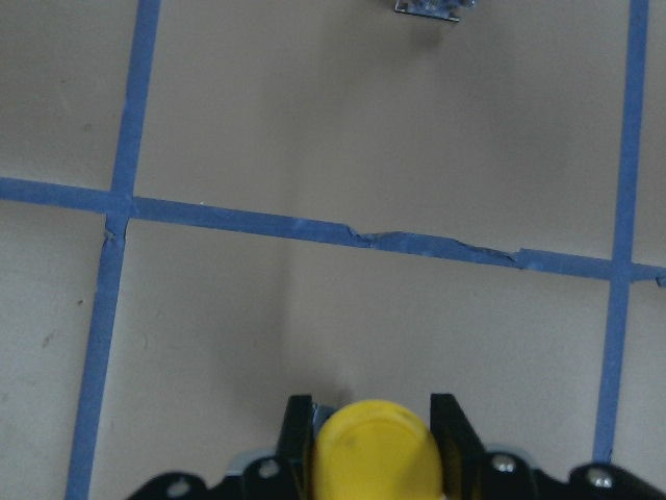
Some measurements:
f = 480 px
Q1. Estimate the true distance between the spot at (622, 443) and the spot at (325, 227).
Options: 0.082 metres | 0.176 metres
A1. 0.176 metres

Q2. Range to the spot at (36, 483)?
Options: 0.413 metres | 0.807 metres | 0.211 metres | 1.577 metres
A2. 0.211 metres

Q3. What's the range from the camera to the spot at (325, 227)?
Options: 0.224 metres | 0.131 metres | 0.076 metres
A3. 0.224 metres

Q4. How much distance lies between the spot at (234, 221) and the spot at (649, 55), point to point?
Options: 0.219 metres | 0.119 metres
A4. 0.219 metres

